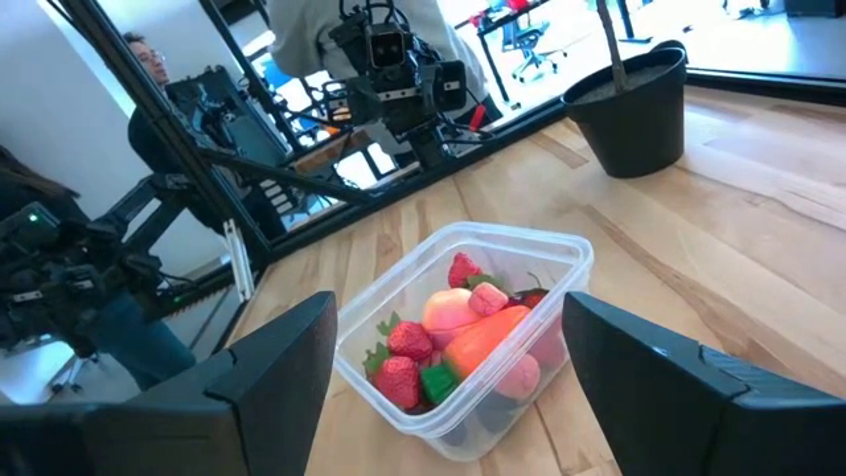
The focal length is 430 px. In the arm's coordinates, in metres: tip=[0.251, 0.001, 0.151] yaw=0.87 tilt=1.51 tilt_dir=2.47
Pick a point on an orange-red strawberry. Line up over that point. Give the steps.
Orange-red strawberry: pixel (410, 343)
Going straight down, the gripper lands: below the picture
Gap right in the picture ≈ -0.078 m
Gap up in the picture ≈ 0.163 m
Picture right, in the arm's axes = (cos(yaw), sin(yaw)) = (cos(0.87), sin(0.87)) = (0.645, 0.764)
Picture up, in the arm's axes = (-sin(yaw), cos(yaw)) = (-0.764, 0.645)
Move = gap right × picture right + gap up × picture up = -0.078 × (0.645, 0.764) + 0.163 × (-0.764, 0.645) = (-0.175, 0.046) m
Goal = tip + move = (0.251, 0.001) + (-0.175, 0.046) = (0.076, 0.047) m
Length of the move = √((-0.175)² + 0.046²) = 0.181 m
Lined up before moving (within 0.02 m)? 0.181 ≥ 0.02, so no
